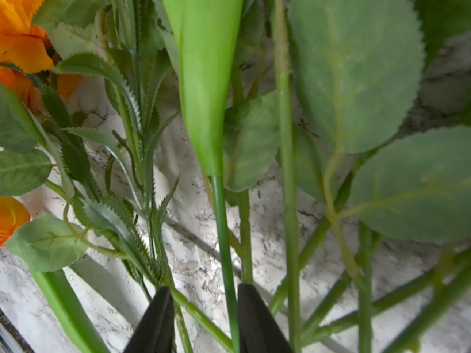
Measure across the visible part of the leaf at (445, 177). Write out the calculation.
Physical size ≈ 3.4 cm
Edge pixels: (445, 129), (445, 241)
Size in pixels = 241 − 129 = 112 px
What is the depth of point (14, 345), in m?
0.241
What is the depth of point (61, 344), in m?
0.216
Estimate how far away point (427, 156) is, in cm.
7.1
